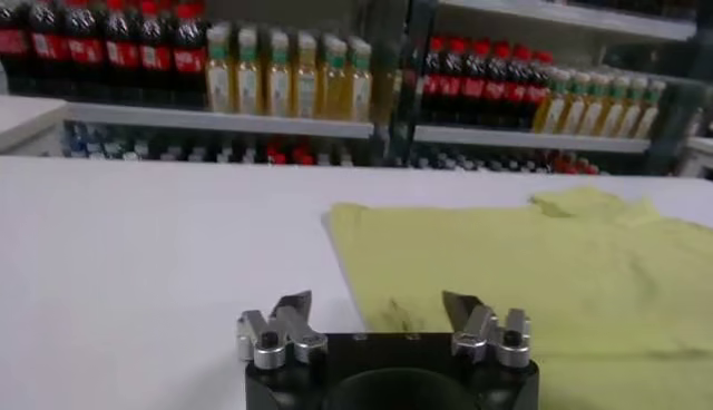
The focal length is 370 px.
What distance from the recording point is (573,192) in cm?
52.5

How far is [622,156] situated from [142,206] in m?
1.581

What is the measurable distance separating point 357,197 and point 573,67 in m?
1.156

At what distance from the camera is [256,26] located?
3.602 feet

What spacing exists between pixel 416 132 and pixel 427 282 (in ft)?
2.618

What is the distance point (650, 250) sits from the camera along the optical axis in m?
0.414

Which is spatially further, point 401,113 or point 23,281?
point 401,113

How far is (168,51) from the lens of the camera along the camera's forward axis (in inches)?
33.89

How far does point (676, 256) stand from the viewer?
0.403 m

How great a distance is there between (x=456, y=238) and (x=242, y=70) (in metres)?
0.747

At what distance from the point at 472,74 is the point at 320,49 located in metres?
0.435

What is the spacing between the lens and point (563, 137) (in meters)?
1.165

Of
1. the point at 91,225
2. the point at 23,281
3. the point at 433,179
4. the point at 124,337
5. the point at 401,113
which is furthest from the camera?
the point at 401,113

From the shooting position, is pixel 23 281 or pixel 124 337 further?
pixel 23 281

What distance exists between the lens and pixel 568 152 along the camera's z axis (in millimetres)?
1428

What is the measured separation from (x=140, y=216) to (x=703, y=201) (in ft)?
2.662

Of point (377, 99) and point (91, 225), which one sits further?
point (377, 99)

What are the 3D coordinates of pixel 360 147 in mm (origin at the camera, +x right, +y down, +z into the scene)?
(11, -202, 1180)

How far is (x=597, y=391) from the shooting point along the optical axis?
23.1 cm

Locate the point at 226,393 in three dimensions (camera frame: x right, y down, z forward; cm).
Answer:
(-7.3, 10.3, 20.5)

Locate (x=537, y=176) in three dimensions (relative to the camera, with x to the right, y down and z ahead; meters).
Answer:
(0.289, -0.055, 0.586)

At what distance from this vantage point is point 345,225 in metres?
0.375

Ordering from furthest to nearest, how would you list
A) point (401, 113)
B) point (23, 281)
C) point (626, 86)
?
point (626, 86), point (401, 113), point (23, 281)
